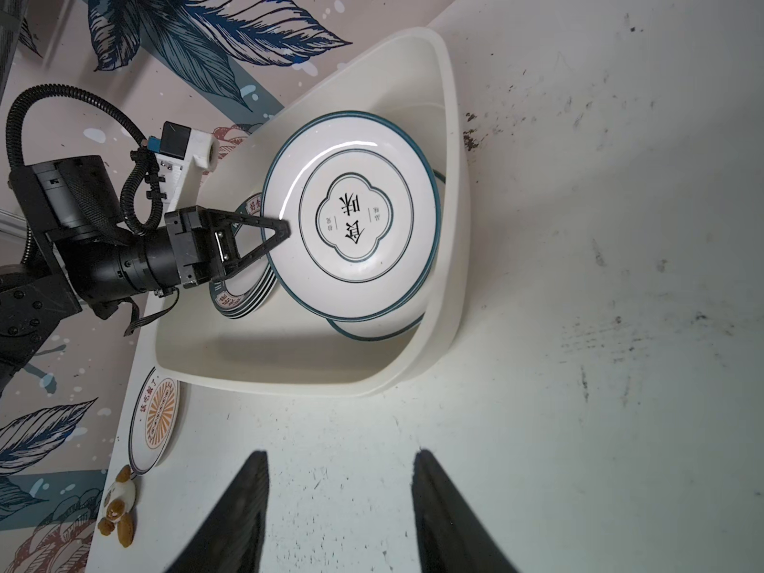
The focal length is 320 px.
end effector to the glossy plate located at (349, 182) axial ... 274mm
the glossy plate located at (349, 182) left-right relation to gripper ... Right
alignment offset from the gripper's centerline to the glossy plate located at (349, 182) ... 14mm to the right and 25mm up
